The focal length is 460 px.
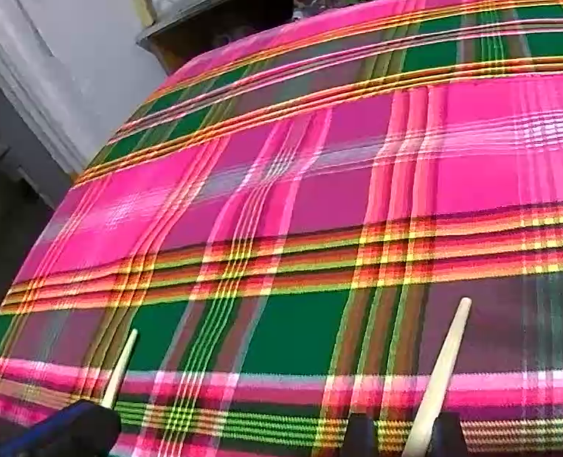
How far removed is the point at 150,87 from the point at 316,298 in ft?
4.256

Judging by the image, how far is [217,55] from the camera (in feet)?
1.683

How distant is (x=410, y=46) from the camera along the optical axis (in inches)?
11.64

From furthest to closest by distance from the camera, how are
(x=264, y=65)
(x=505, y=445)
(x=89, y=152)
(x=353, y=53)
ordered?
(x=89, y=152), (x=264, y=65), (x=353, y=53), (x=505, y=445)

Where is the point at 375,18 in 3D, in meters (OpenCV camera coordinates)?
(0.073, -0.195, 0.379)

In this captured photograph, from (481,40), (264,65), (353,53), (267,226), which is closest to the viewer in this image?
(267,226)

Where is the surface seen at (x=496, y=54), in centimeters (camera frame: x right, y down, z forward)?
(12.3, -11.3, 24.4)

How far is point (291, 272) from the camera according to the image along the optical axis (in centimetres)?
18.6

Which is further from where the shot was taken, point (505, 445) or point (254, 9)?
point (254, 9)

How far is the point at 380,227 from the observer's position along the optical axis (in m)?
0.179

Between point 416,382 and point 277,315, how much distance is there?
65 mm

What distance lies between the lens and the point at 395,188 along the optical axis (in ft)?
0.627

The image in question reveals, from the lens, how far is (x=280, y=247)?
20.0 cm

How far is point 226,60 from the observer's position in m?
0.468

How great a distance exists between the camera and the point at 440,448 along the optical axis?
0.091 meters

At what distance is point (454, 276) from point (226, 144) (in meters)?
0.194

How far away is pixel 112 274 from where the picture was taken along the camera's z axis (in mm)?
257

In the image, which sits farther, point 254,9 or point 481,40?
point 254,9

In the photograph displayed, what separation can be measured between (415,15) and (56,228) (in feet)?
1.144

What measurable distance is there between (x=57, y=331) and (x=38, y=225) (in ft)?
8.301

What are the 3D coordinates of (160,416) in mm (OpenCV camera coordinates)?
(-52, 71, 168)

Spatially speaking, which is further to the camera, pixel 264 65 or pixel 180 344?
pixel 264 65

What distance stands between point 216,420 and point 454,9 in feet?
1.143
